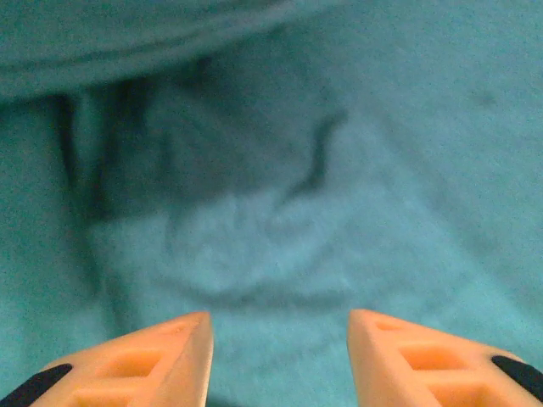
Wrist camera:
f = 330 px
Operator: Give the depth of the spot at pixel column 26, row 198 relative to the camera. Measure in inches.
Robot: 4.7 inches
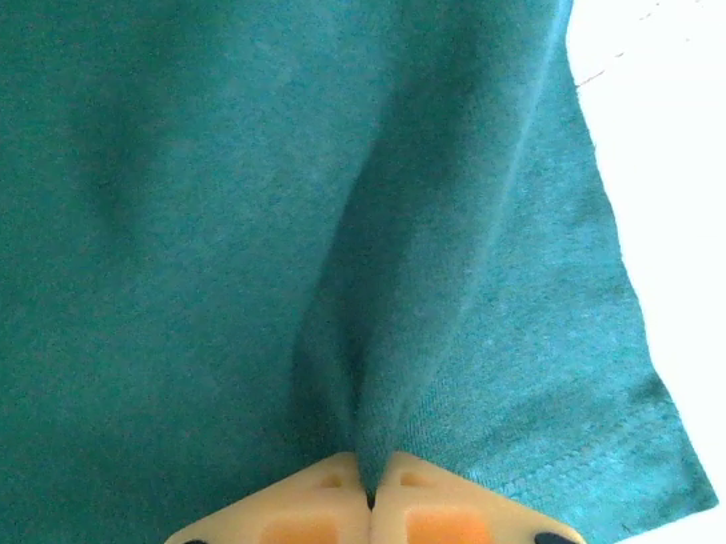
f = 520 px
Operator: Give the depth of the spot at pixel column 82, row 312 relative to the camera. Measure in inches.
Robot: 3.5 inches
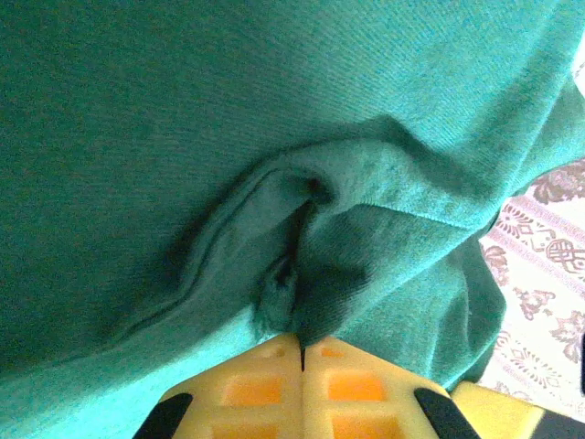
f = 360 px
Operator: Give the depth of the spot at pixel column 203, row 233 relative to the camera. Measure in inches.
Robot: 2.8 inches
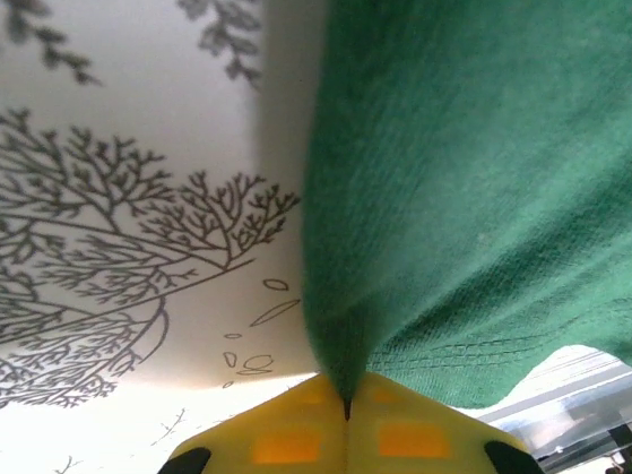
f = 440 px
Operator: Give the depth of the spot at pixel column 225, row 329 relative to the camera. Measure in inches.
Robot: 2.8 inches
